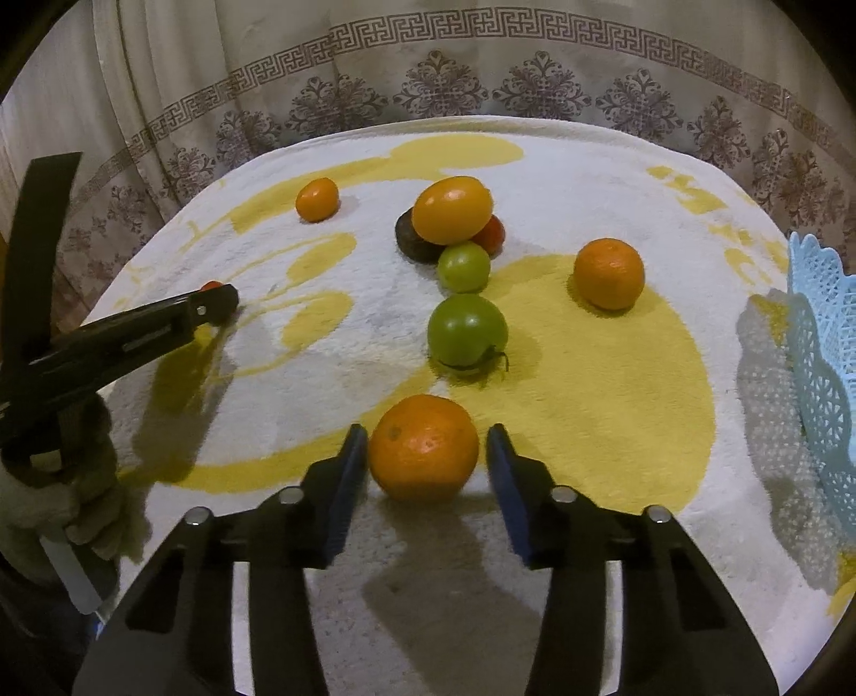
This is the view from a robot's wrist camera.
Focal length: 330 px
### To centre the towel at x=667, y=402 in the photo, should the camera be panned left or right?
Right.

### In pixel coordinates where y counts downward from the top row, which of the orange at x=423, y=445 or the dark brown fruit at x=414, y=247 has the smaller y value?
The dark brown fruit.

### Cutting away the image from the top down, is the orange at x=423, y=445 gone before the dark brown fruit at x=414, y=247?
No.

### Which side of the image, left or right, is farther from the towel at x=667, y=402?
Left.

